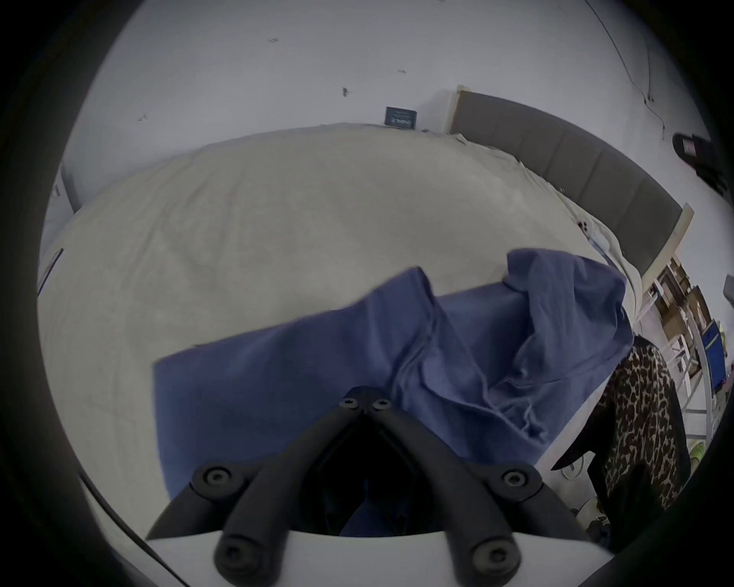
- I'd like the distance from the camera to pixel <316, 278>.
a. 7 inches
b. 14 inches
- a
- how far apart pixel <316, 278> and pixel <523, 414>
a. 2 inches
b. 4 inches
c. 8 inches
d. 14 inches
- c
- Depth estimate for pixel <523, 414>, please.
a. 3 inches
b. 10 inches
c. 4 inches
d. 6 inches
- c
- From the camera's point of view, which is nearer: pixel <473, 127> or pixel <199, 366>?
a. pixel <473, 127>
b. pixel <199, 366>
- b
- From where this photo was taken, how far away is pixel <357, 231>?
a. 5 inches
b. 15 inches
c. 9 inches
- c
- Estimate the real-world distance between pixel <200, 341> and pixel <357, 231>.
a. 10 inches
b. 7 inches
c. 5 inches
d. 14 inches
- b
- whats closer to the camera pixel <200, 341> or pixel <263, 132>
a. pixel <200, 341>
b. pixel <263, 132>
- a
